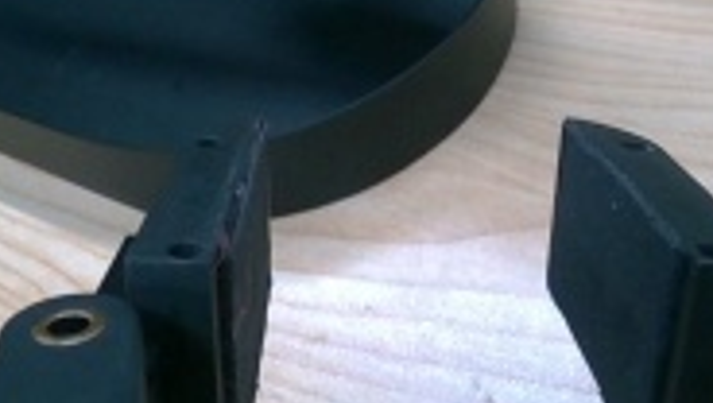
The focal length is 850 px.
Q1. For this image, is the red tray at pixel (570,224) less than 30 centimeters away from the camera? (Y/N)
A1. can't see any red tray

Q2. At which pixel can you see the tray, and how far away, in cm?
A2. (397,106), 20.4 centimeters

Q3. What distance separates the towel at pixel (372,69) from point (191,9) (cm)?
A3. not in the image

Q4. Where along the depth axis is point (494,44), counting from the camera (cm)?
A4. 22.4 centimeters

